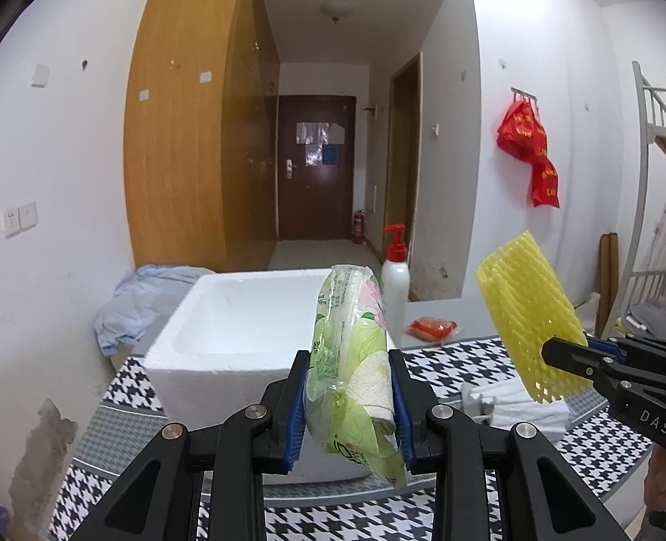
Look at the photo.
depth of the surface at (212,108)
Measure in centimeters.
111 cm

How far do you reckon the surface at (425,378) is from the surface at (449,239), in centimeters?
140 cm

Distance, the surface at (470,74) to the surface at (212,108), in centimeters?
134 cm

Estimate the distance from the camera to the surface at (420,191). Measure in centimeters.
200 cm

Find the distance between the surface at (312,45) and the camera. Measure in centimeters.
256 cm

Is it the case that the surface at (425,378) is closer to the camera than the surface at (449,239)?
Yes

Compute the depth of the surface at (512,179) in camera coordinates. Measure in centimeters.
125 cm

Depth to the surface at (470,74), please. Measure in centimeters.
114 cm

